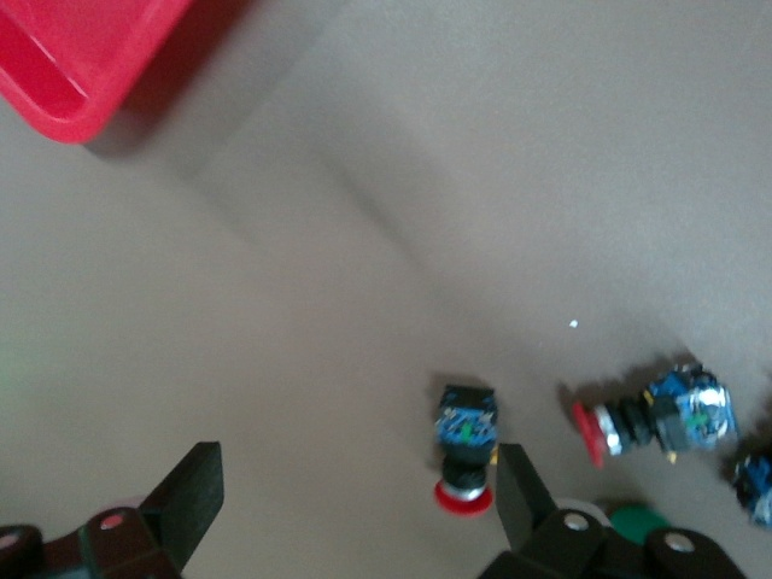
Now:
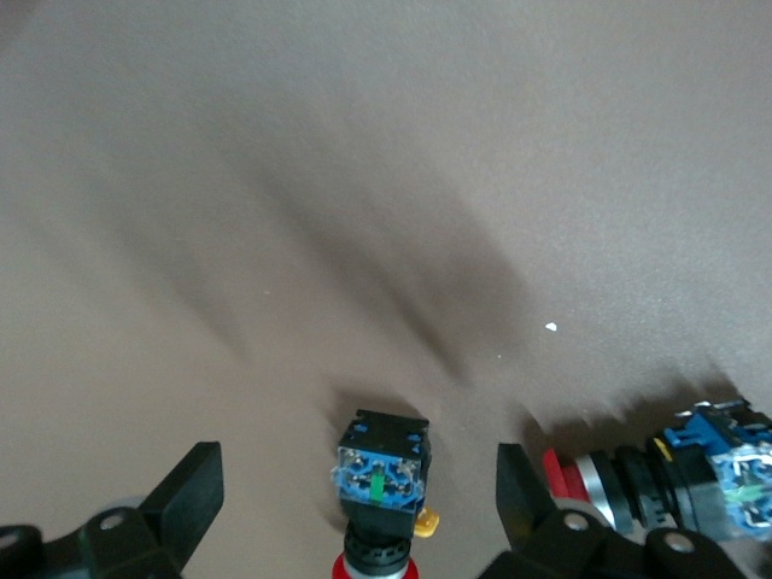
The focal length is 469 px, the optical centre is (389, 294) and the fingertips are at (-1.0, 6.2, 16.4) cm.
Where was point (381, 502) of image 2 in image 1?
[469, 442]
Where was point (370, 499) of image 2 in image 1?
[462, 441]
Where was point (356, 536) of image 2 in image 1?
[453, 465]
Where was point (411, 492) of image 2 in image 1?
[488, 434]
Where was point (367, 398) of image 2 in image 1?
[452, 376]
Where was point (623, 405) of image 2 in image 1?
[623, 371]
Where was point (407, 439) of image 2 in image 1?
[482, 401]
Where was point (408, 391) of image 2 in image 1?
[480, 370]
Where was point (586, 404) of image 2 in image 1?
[599, 372]
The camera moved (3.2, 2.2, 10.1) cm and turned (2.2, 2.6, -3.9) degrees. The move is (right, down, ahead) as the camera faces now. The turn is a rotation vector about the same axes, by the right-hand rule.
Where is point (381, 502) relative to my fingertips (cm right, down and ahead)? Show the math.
Match in image 1: (469, 442)
Lens distortion: small
Without the rotation = (469, 442) rotated by (-2.2, -2.6, 3.9) degrees = (437, 465)
Parallax in x = 437 - 381 = 56 px
Pixels from centre = 437 - 389 = 48 px
Depth = (focal length * move right - pixels from centre * move ahead) / parallax = (469 * 3.2 - 48 * 10.1) / 56 = (1500.8 - 484.8) / 56 = 1016 / 56 = 18.1 cm
Right of the camera = (x - centre x) * depth / focal length = (381 - 389) * 18.1 / 469 = -0.3 cm
Down from the camera = (y - centre y) * depth / focal length = (502 - 294) * 18.1 / 469 = 8.0 cm
From the fingertips = (right, down, depth) - fingertips = (-0.3, 8.0, 18.1) - (-1.0, 6.2, 16.4) = (0.7, 1.8, 1.7) cm
Between the fingers? no
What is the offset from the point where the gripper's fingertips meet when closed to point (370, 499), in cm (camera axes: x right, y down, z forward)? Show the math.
Match in image 1: (462, 441)
Lens distortion: small
Without the rotation = (462, 441) rotated by (-2.2, -2.6, 3.9) degrees = (430, 464)
Parallax in x = 430 - 370 = 60 px
Pixels from centre = 430 - 389 = 41 px
Depth = (focal length * move right - pixels from centre * move ahead) / parallax = (469 * 3.2 - 41 * 10.1) / 60 = (1500.8 - 414.1) / 60 = 1086.7 / 60 = 18.1 cm
Right of the camera = (x - centre x) * depth / focal length = (370 - 389) * 18.1 / 469 = -0.7 cm
Down from the camera = (y - centre y) * depth / focal length = (499 - 294) * 18.1 / 469 = 7.9 cm
From the fingertips = (right, down, depth) - fingertips = (-0.7, 7.9, 18.1) - (-1.0, 6.2, 16.4) = (0.3, 1.7, 1.7) cm
Between the fingers? no
